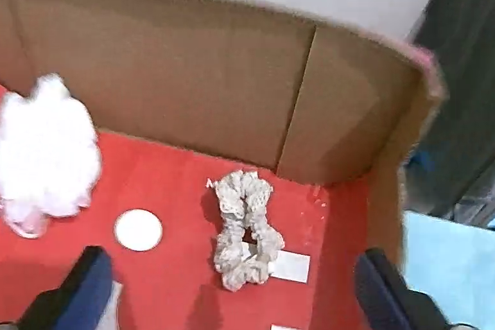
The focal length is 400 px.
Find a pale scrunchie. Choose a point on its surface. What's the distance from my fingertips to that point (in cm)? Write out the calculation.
Where the fingertips would meet: at (234, 258), depth ≈ 12.9 cm
Pale scrunchie: at (246, 230), depth ≈ 26.3 cm
Ahead = object depth − fingertip depth = 26.3 − 12.9 = 13.4 cm
Right of the fingertips ≈ 0.9 cm
Down from the fingertips ≈ 1.8 cm
Distance = √(ahead² + right² + down²) = √(13.4² + 0.9² + 1.8²) = 13.6 cm
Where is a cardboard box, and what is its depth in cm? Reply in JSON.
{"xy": [171, 61], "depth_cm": 25.0}
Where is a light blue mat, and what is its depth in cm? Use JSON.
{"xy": [485, 273], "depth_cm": 26.9}
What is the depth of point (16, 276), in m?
0.23
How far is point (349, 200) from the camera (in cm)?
28.4
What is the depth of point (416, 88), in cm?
20.7
